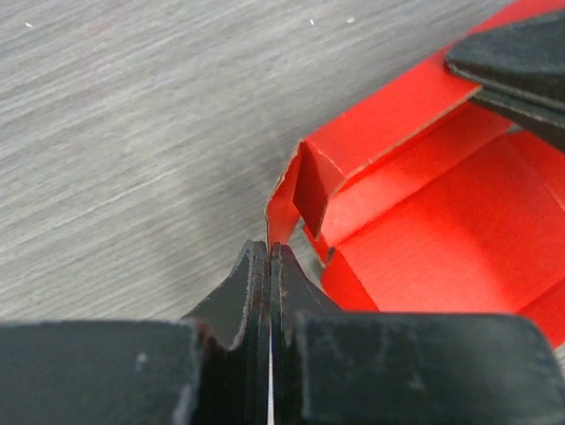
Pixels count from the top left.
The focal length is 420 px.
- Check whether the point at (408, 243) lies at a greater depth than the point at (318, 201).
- Yes
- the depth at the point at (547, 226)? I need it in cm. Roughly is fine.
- 22 cm
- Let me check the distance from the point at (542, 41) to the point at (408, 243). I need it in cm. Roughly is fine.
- 11 cm
